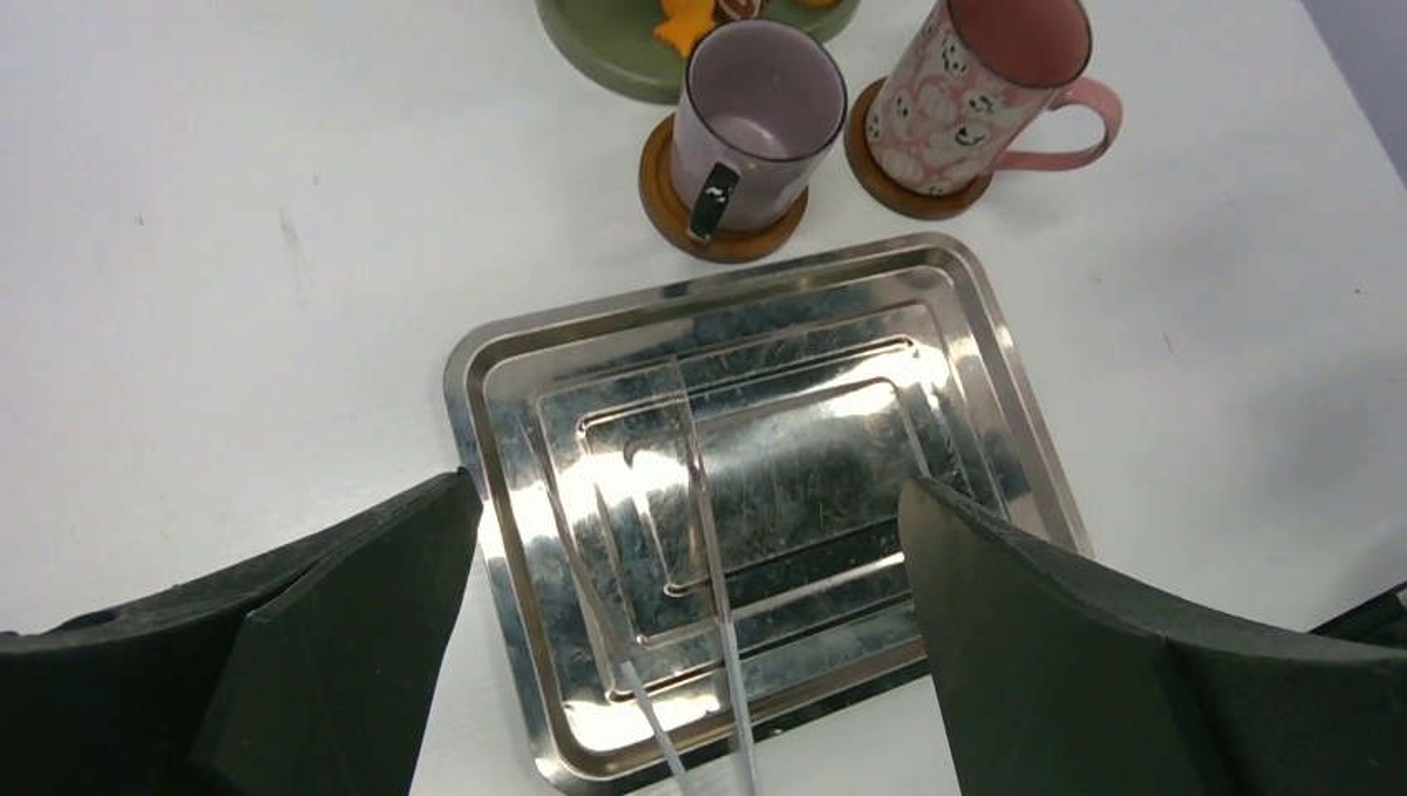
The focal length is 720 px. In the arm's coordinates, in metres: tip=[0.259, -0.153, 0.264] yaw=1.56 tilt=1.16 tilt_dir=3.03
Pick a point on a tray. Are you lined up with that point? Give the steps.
Tray: at (828, 364)
Spot straight below the gripper: (611, 555)
Error right in the image ≈ 0.129 m
Error up in the image ≈ 0.118 m
Image right, in the arm's axes = (cos(yaw), sin(yaw)) = (cos(1.56), sin(1.56)) = (0.011, 1.000)
Image up, in the arm's axes = (-sin(yaw), cos(yaw)) = (-1.000, 0.011)
Move = error right × image right + error up × image up = 0.129 × (0.011, 1.000) + 0.118 × (-1.000, 0.011) = (-0.117, 0.130) m
Goal = tip + move = (0.259, -0.153) + (-0.117, 0.130) = (0.142, -0.023) m
Distance to move = √((-0.117)² + 0.130²) = 0.175 m
Lined up (within 0.02 m)? 0.175 ≥ 0.02, so no
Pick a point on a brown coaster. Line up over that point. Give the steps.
Brown coaster: at (735, 247)
Spot straight below the gripper: (611, 555)
Error right in the image ≈ 0.067 m
Error up in the image ≈ 0.186 m
Image right, in the arm's axes = (cos(yaw), sin(yaw)) = (cos(1.56), sin(1.56)) = (0.011, 1.000)
Image up, in the arm's axes = (-sin(yaw), cos(yaw)) = (-1.000, 0.011)
Move = error right × image right + error up × image up = 0.067 × (0.011, 1.000) + 0.186 × (-1.000, 0.011) = (-0.185, 0.069) m
Goal = tip + move = (0.259, -0.153) + (-0.185, 0.069) = (0.074, -0.084) m
Distance to move = √((-0.185)² + 0.069²) = 0.197 m
Lined up to begin with (within 0.02 m)? 0.197 ≥ 0.02, so no
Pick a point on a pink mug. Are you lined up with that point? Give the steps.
Pink mug: at (994, 62)
Spot straight below the gripper: (611, 555)
Error right in the image ≈ 0.192 m
Error up in the image ≈ 0.264 m
Image right, in the arm's axes = (cos(yaw), sin(yaw)) = (cos(1.56), sin(1.56)) = (0.011, 1.000)
Image up, in the arm's axes = (-sin(yaw), cos(yaw)) = (-1.000, 0.011)
Move = error right × image right + error up × image up = 0.192 × (0.011, 1.000) + 0.264 × (-1.000, 0.011) = (-0.262, 0.195) m
Goal = tip + move = (0.259, -0.153) + (-0.262, 0.195) = (-0.003, 0.042) m
Distance to move = √((-0.262)² + 0.195²) = 0.327 m
Lined up (within 0.02 m)? 0.327 ≥ 0.02, so no
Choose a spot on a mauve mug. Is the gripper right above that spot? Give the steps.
Mauve mug: at (759, 120)
Spot straight below the gripper: (611, 555)
Error right in the image ≈ 0.073 m
Error up in the image ≈ 0.250 m
Image right, in the arm's axes = (cos(yaw), sin(yaw)) = (cos(1.56), sin(1.56)) = (0.011, 1.000)
Image up, in the arm's axes = (-sin(yaw), cos(yaw)) = (-1.000, 0.011)
Move = error right × image right + error up × image up = 0.073 × (0.011, 1.000) + 0.250 × (-1.000, 0.011) = (-0.249, 0.076) m
Goal = tip + move = (0.259, -0.153) + (-0.249, 0.076) = (0.010, -0.077) m
Distance to move = √((-0.249)² + 0.076²) = 0.260 m
Lined up (within 0.02 m)? 0.260 ≥ 0.02, so no
